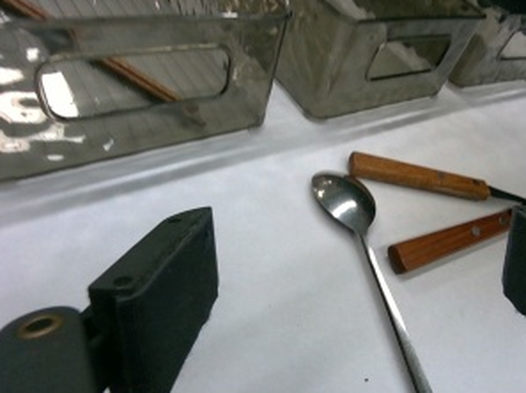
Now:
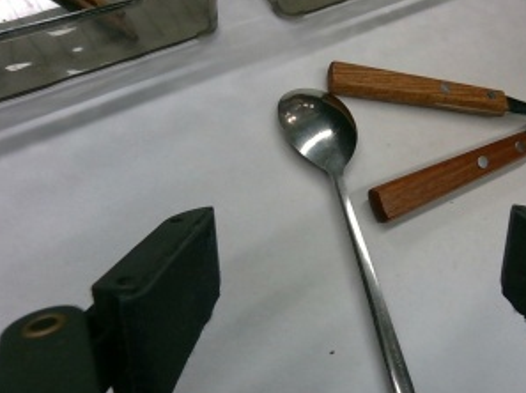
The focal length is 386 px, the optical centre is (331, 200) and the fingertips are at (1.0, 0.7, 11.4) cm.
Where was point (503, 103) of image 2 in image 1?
[486, 189]
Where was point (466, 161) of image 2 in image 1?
[463, 229]
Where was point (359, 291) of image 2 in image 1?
[386, 328]
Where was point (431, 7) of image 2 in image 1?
[422, 121]
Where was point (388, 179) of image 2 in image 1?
[403, 239]
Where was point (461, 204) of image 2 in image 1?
[462, 265]
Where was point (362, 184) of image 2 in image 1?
[381, 244]
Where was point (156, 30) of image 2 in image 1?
[218, 122]
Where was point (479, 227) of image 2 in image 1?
[478, 284]
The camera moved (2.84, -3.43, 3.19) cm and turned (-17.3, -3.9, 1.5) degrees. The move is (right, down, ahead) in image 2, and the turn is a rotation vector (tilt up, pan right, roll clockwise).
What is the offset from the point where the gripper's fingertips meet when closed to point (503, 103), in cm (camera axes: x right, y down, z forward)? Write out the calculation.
Match in image 1: (486, 189)
Lens distortion: small
Without the rotation = (486, 189) rotated by (17.3, 3.9, -1.5) degrees = (526, 60)
Shift in y = 60 - 103 = -43 px
Pixels from centre = 60 - 200 = -140 px
Depth = (focal length * move down - pixels from centre * move ahead) / shift = (386 * (-3.43) - (-140) * 3.19) / (-43) = (-1323.98 - (-446.6)) / (-43) = -877.38 / (-43) = 20.4 cm
Right of the camera = (x - centre x) * depth / focal length = (503 - 331) * 20.4 / 386 = 9.1 cm
Down from the camera = (y - centre y) * depth / focal length = (103 - 200) * 20.4 / 386 = -5.1 cm
From the fingertips = (right, down, depth) - fingertips = (9.1, -5.1, 20.4) - (1.0, 0.7, 11.4) = (8.1, -5.8, 9.0) cm
Would closing now pinch that exact spot? no
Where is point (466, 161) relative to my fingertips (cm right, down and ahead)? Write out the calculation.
Match in image 1: (463, 229)
Lens distortion: small
Without the rotation = (463, 229) rotated by (17.3, 3.9, -1.5) degrees = (496, 106)
Shift in y = 106 - 161 = -55 px
Pixels from centre = 106 - 200 = -94 px
Depth = (focal length * move down - pixels from centre * move ahead) / shift = (386 * (-3.43) - (-94) * 3.19) / (-55) = (-1323.98 - (-299.86)) / (-55) = -1024.12 / (-55) = 18.6 cm
Right of the camera = (x - centre x) * depth / focal length = (466 - 331) * 18.6 / 386 = 6.5 cm
Down from the camera = (y - centre y) * depth / focal length = (161 - 200) * 18.6 / 386 = -1.9 cm
From the fingertips = (right, down, depth) - fingertips = (6.5, -1.9, 18.6) - (1.0, 0.7, 11.4) = (5.5, -2.6, 7.2) cm
Would closing now pinch that exact spot? no
